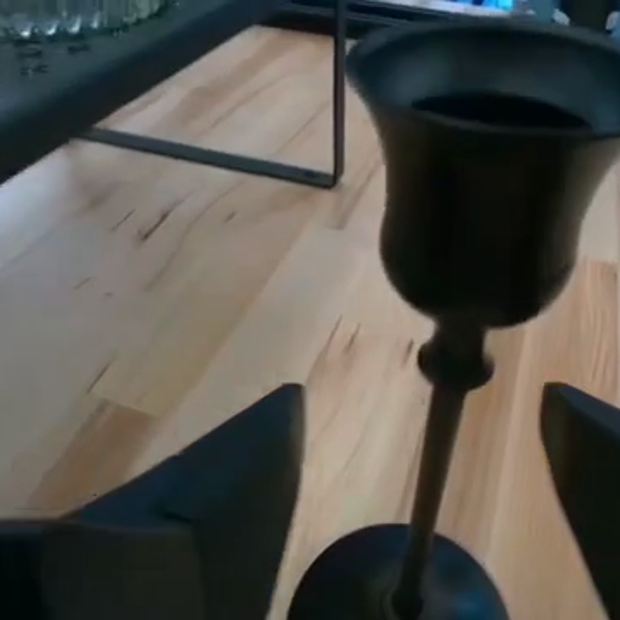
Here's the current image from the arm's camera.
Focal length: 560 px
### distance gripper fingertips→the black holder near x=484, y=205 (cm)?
6 centimetres.

